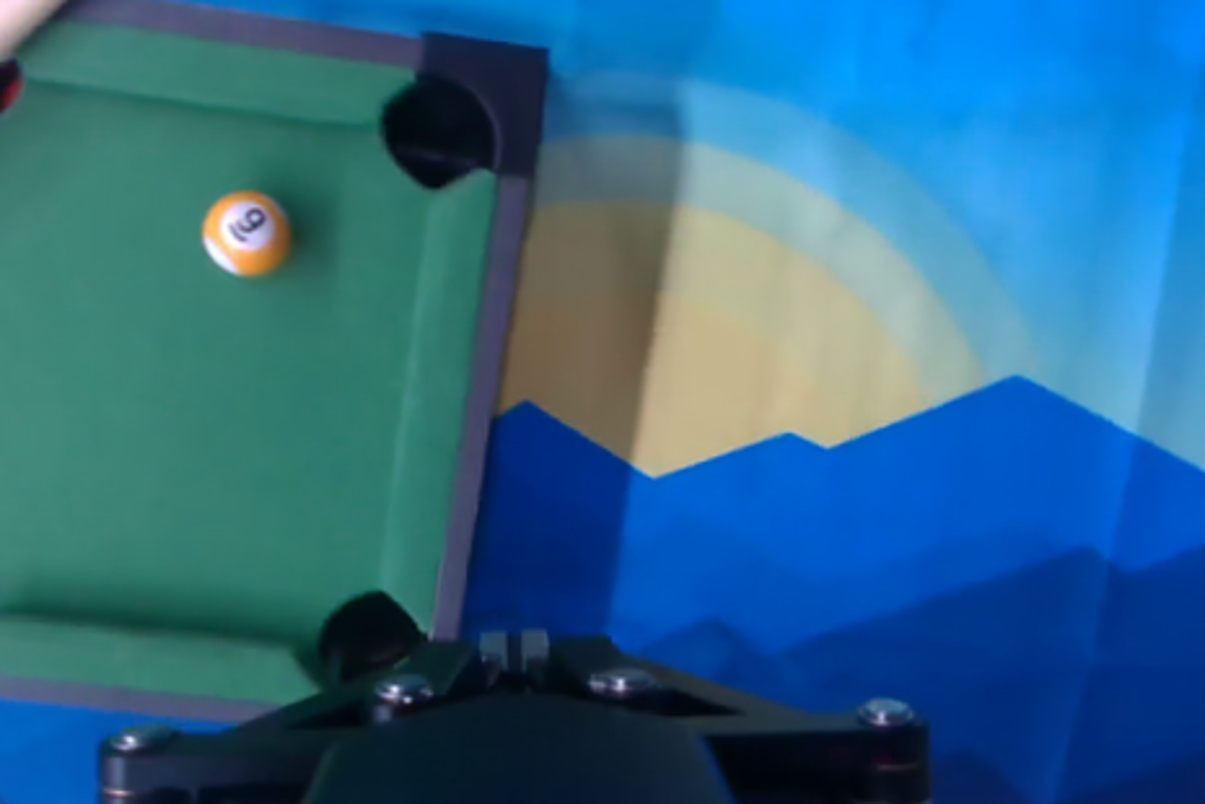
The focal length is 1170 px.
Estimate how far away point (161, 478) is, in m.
0.389
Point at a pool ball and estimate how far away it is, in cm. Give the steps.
Location: (244, 234)
Opposite edges: (203, 234), (288, 234)
Size in pixels = 288 - 203 = 85 px
Physical size ≈ 2.5 cm
Distance = focal length * physical size / size in pixels = 1170 * 2.5 / 85 = 34.4 cm
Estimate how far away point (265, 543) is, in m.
0.394
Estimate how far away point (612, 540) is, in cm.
46.1
